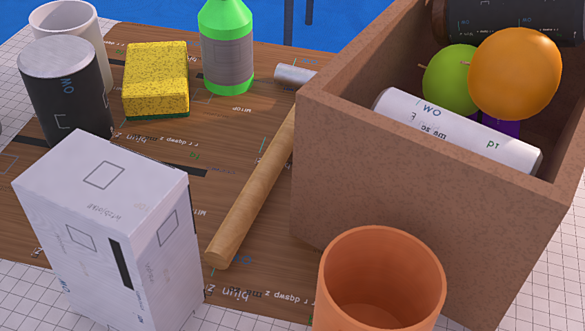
depth difference (pixel (185, 9) farther than the hammer at (259, 179))	153cm
pixel (442, 136) ↔ the hammer at (259, 179) distance	20cm
the can at (65, 87) z distance from camera	52cm
depth at the box at (116, 233)	32cm
closer to camera (pixel (442, 136) vs the sponge at (156, 81))	pixel (442, 136)
depth reading for pixel (432, 241)	42cm
